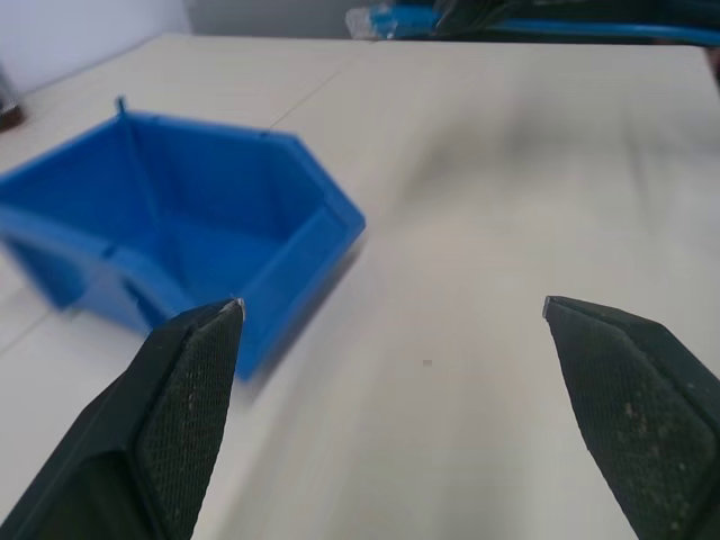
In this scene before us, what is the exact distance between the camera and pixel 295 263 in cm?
23.2

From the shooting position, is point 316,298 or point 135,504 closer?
point 135,504

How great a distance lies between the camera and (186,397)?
0.070m

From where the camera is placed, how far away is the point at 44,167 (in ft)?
0.876

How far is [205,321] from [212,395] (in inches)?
0.54

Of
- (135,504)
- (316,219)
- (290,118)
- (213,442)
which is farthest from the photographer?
(290,118)

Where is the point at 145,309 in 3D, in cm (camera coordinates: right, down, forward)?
(-9.6, 1.7, 20.0)

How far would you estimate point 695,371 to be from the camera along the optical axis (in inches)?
2.54

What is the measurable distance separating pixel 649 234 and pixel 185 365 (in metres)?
0.319

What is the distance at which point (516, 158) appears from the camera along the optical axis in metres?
0.377

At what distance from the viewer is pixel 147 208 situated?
32.4cm

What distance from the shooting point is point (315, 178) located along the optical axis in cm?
25.1

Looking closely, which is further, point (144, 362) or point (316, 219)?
point (316, 219)

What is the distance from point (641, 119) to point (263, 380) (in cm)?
41.0

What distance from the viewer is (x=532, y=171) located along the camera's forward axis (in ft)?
1.184

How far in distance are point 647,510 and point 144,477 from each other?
74mm

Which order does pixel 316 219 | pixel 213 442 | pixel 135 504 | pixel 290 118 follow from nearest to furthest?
pixel 135 504 → pixel 213 442 → pixel 316 219 → pixel 290 118

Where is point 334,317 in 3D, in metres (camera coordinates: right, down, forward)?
(-0.014, 0.027, 0.261)

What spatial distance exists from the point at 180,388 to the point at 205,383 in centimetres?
1.1

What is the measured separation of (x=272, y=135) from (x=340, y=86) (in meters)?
0.321

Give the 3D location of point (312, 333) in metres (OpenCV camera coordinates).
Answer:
(-0.027, 0.035, 0.253)

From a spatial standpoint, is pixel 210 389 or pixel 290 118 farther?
pixel 290 118

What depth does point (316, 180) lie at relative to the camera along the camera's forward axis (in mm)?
252
